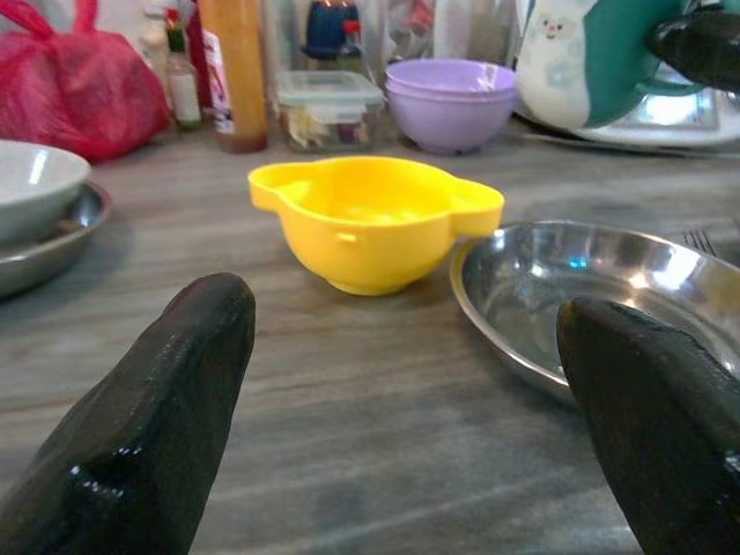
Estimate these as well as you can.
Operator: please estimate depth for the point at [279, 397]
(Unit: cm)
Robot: 20 centimeters
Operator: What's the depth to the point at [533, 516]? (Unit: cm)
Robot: 16 centimeters
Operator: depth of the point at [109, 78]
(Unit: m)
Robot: 0.44 meters
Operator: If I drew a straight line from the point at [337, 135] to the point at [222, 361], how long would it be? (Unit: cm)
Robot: 44 centimeters
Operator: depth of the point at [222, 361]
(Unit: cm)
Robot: 8 centimeters
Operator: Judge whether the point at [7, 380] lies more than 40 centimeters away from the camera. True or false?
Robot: false
